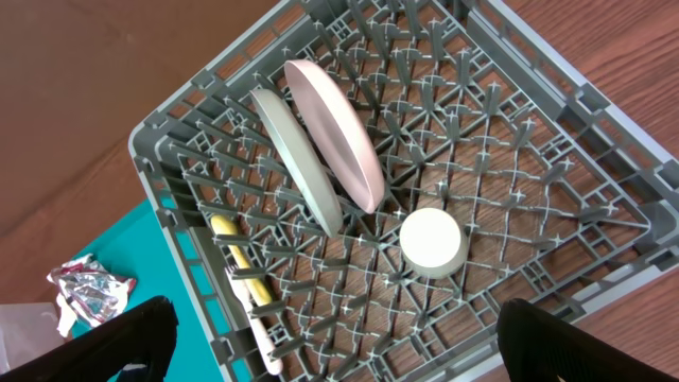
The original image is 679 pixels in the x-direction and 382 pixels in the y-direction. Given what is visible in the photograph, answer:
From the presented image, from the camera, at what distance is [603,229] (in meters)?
0.37

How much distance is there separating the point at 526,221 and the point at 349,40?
0.35 meters

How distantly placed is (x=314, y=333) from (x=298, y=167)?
23.9 centimetres

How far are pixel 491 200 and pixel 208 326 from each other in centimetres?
37.1

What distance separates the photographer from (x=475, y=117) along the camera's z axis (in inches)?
17.29

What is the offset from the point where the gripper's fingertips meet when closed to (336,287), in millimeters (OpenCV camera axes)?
(1, 94, 357)

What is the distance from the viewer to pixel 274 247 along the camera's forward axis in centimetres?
44.6

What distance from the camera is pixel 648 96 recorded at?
0.39m

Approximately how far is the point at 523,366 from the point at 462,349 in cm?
35.0

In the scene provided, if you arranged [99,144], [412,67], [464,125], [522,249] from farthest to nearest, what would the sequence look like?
[99,144]
[412,67]
[464,125]
[522,249]

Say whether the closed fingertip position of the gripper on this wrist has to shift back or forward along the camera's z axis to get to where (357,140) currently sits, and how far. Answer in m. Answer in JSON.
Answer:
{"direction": "forward", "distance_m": 0.197}

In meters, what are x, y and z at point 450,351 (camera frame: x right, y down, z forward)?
(0.131, 0.187, 0.393)

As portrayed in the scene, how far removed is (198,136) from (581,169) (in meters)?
0.54

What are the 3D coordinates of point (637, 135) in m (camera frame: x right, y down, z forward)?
(0.267, -0.048, 0.302)

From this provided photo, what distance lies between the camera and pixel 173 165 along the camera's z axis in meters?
0.56

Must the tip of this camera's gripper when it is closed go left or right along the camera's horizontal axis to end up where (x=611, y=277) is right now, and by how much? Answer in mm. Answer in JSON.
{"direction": "right", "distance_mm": 247}

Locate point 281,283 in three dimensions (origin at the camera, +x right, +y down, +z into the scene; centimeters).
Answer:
(-7.6, 13.2, 47.8)

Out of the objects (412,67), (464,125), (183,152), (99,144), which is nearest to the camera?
(464,125)

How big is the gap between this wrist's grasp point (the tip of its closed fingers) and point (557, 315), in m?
0.30

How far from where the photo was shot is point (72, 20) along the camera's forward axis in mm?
445

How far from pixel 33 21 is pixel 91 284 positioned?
385 mm

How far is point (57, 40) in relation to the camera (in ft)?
1.50

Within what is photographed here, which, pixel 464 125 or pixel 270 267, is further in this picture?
pixel 270 267

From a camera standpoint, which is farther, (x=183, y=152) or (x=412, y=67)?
(x=183, y=152)

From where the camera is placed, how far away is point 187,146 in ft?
1.76

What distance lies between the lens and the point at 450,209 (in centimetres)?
43.0

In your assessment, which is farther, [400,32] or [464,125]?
[400,32]
